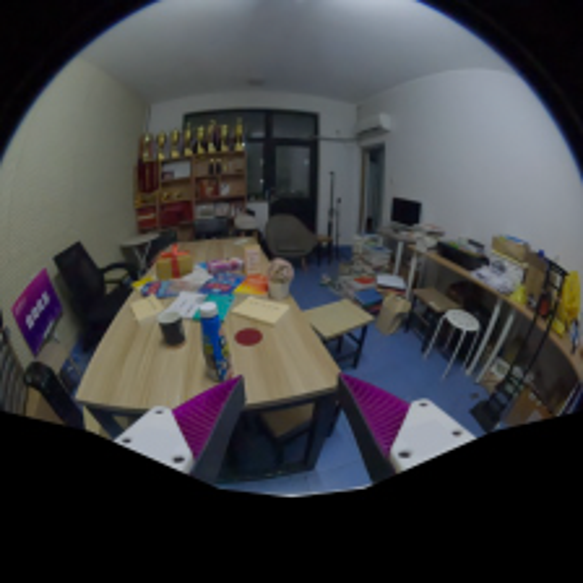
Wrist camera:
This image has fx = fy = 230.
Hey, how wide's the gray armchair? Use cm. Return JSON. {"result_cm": 77.6}
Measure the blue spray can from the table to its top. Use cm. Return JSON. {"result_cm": 21.6}
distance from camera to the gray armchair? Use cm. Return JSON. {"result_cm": 322.4}
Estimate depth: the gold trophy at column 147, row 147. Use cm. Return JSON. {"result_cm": 250.1}
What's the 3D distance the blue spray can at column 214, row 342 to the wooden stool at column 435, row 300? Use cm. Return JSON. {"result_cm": 185.2}
